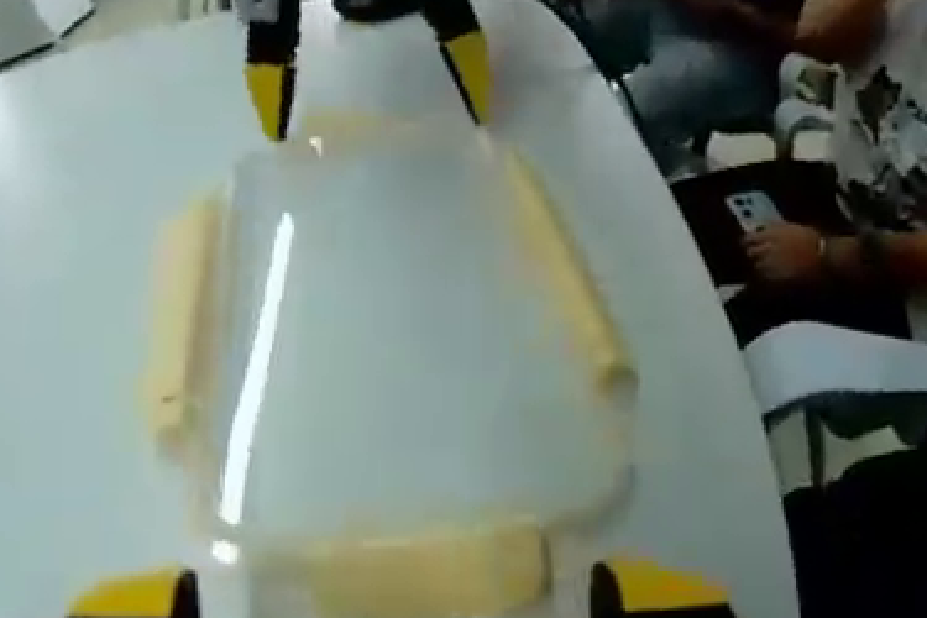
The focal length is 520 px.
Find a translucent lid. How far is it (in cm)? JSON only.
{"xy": [399, 394], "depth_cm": 17.6}
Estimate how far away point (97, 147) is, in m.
0.294
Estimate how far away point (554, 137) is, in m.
0.264
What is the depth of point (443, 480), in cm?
15.7
